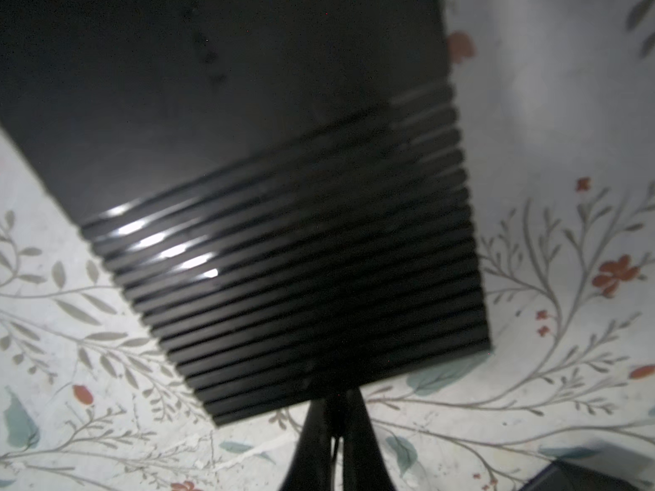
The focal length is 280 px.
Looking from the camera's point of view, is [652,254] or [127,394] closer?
[652,254]

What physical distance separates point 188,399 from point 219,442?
0.95 inches

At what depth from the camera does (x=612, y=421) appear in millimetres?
111

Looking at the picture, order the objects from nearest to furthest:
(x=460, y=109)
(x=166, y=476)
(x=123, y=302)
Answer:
1. (x=460, y=109)
2. (x=123, y=302)
3. (x=166, y=476)

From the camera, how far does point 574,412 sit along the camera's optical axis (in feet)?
0.356

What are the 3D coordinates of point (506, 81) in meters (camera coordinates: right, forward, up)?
(0.041, 0.062, 0.035)

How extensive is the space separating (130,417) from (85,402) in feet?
0.052

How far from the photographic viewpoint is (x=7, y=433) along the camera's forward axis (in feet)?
0.370

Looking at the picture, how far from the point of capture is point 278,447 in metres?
0.117

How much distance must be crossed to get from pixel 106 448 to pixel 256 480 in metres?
0.061

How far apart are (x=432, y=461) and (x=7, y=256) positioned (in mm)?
163

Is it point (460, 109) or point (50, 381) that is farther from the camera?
point (50, 381)

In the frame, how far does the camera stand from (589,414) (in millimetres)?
109

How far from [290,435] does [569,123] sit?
5.18 inches

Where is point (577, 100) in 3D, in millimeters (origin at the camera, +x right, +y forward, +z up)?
(59, 64, 32)

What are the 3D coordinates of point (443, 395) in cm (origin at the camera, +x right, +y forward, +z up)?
(4.3, 10.5, -5.2)

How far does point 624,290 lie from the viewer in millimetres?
85

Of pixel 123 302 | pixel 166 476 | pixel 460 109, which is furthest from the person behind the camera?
pixel 166 476

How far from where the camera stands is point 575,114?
65mm

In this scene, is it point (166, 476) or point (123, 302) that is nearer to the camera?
point (123, 302)

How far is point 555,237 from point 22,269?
15.1 cm

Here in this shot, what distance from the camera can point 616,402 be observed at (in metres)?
0.106

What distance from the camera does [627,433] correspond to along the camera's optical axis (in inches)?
4.48
